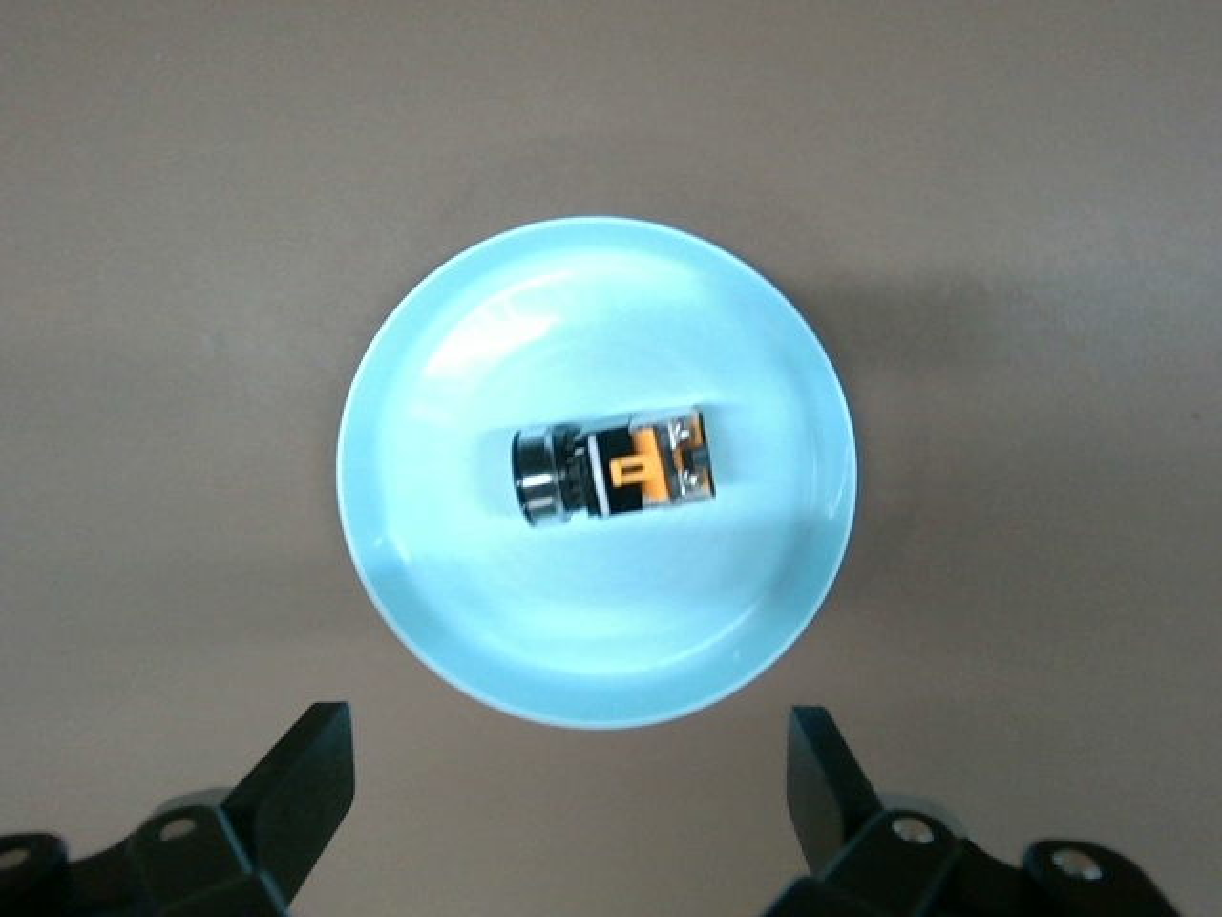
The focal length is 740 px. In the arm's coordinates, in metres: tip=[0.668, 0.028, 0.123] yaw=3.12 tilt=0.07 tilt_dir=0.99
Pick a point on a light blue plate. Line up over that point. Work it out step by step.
Light blue plate: pixel (617, 621)
Where the gripper would land: (601, 583)
Offset right in the picture ≈ 0.005 m
Offset up in the picture ≈ -0.015 m
Picture right, in the arm's axes = (cos(yaw), sin(yaw)) = (cos(3.12), sin(3.12)) = (-1.000, 0.022)
Picture up, in the arm's axes = (-sin(yaw), cos(yaw)) = (-0.022, -1.000)
Move = offset right · picture right + offset up · picture up = 0.005 · (-1.000, 0.022) + (-0.015) · (-0.022, -1.000) = (-0.005, 0.015) m
Goal = tip + move = (0.668, 0.028) + (-0.005, 0.015) = (0.663, 0.043) m
Distance to move = √((-0.005)² + 0.015²) = 0.016 m
Lined up before moving (within 0.02 m)? 0.016 < 0.02, so yes
